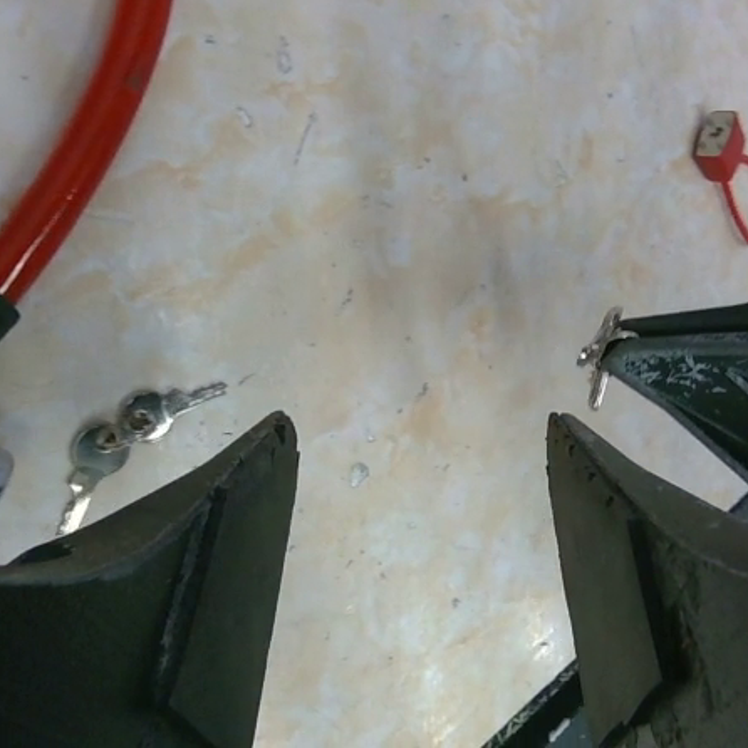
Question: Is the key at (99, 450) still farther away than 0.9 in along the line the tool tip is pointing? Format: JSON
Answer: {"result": false}

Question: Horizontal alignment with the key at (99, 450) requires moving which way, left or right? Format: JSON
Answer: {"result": "left"}

